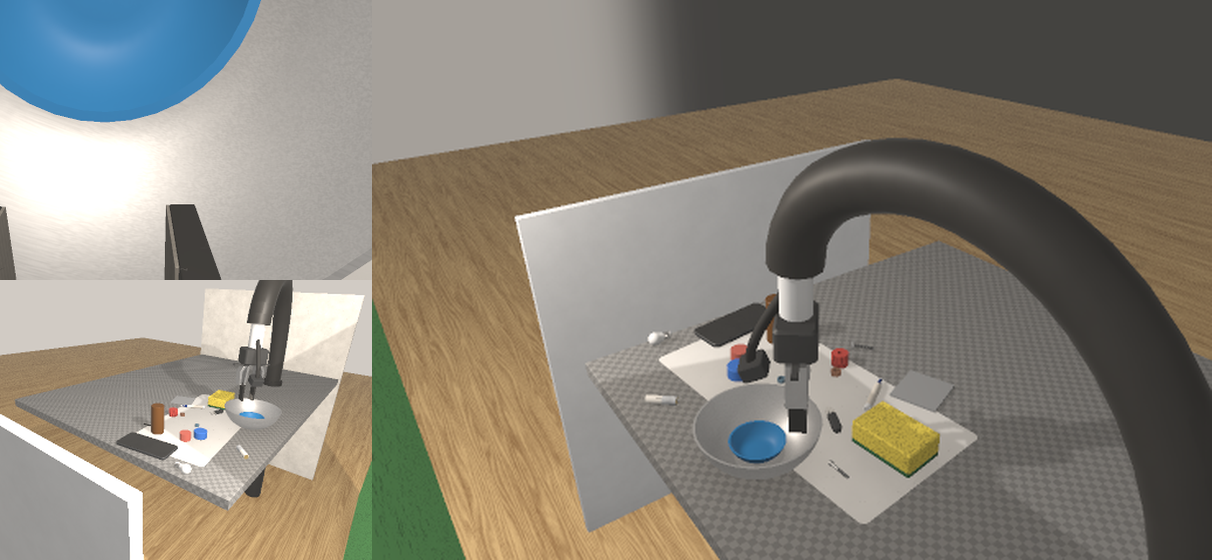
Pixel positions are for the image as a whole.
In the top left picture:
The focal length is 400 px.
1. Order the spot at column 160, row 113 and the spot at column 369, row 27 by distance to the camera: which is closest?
The spot at column 369, row 27.
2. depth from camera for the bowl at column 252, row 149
127 mm.
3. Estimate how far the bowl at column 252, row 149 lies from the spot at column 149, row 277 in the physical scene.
49 mm.
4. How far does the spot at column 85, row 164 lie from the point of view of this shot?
129 mm.
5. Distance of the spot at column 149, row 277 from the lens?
113 mm.
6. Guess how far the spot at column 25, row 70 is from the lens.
107 mm.
